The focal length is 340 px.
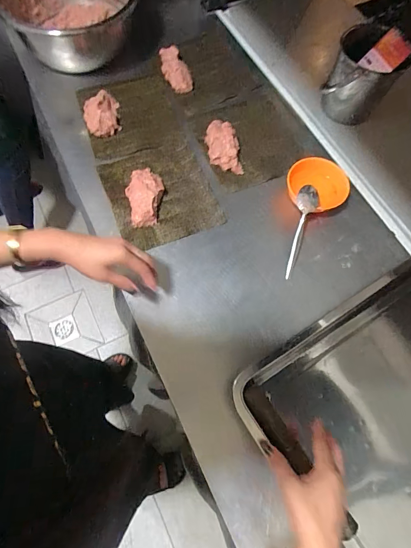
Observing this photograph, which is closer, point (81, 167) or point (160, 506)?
point (81, 167)

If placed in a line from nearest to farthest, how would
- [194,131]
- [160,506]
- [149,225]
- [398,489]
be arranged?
[149,225] → [194,131] → [398,489] → [160,506]

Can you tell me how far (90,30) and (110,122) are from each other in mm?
174

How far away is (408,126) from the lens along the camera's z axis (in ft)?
2.329

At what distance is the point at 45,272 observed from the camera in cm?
139.4

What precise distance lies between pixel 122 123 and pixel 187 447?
3.452ft

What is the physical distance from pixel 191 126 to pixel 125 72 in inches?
8.17

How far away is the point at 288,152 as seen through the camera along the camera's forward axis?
2.228 ft

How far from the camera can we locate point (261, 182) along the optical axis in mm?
662

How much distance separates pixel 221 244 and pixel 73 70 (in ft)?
1.723

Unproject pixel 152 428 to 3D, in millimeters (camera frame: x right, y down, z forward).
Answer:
(-191, 541, 1206)

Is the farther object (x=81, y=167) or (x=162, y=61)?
(x=162, y=61)

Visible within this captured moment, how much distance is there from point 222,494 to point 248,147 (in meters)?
0.596

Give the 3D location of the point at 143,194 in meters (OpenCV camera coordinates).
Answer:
(-0.113, -0.145, 0.597)

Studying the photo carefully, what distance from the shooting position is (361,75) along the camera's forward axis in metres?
0.630

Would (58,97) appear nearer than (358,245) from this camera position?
No

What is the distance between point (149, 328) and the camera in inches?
21.66

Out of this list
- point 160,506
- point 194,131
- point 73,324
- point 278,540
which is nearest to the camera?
point 278,540

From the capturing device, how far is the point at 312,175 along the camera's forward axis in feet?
2.056

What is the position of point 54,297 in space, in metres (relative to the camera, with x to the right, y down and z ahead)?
(-0.636, 0.096, 1.378)

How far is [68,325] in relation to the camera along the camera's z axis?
4.445 ft

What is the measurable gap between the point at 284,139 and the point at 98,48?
16.95 inches

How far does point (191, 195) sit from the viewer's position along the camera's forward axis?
636 millimetres
